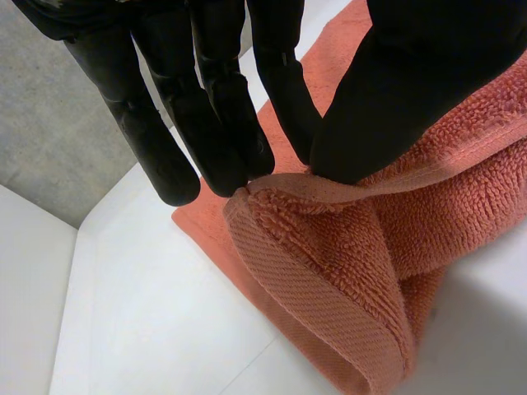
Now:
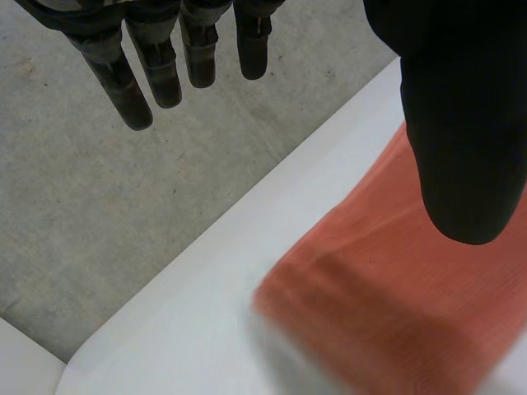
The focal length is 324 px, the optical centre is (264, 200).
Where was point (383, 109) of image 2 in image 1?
out of view
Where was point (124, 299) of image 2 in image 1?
[123, 171]
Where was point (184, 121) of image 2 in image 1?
out of view
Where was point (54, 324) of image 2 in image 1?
[59, 195]
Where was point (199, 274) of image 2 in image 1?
hidden
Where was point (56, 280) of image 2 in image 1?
[52, 152]
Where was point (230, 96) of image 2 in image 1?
out of view
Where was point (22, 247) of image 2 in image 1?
[9, 118]
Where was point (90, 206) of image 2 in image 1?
[73, 73]
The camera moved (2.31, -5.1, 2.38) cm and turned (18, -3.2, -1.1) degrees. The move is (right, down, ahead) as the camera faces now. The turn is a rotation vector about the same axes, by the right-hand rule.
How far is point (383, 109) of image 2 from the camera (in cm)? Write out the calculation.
In image 1: out of view, so can't triangulate
Depth by eye ≈ 54.3 cm
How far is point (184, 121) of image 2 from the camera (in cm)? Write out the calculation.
In image 1: out of view, so can't triangulate
Depth by eye ≈ 62.0 cm
